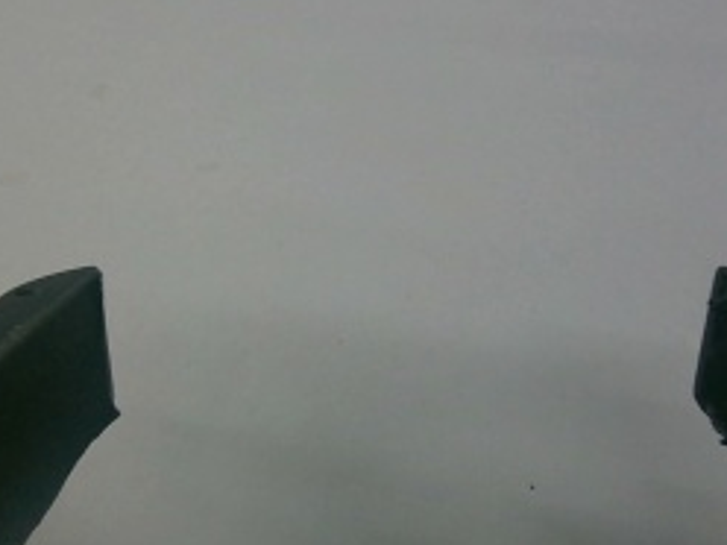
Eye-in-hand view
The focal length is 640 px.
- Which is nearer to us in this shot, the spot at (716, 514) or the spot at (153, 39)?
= spot at (716, 514)
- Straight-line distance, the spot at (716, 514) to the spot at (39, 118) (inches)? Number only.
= 8.3
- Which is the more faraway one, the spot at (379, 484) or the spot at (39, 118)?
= spot at (39, 118)
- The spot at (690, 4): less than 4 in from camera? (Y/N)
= N
